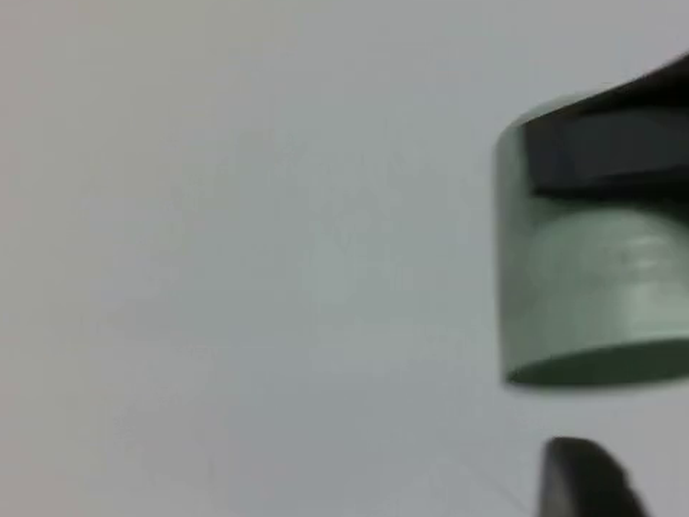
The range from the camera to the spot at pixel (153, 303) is 560 mm.
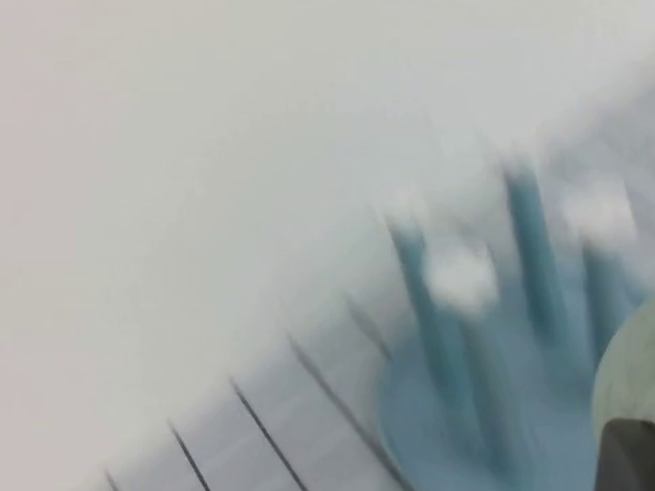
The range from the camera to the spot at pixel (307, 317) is 571 mm.
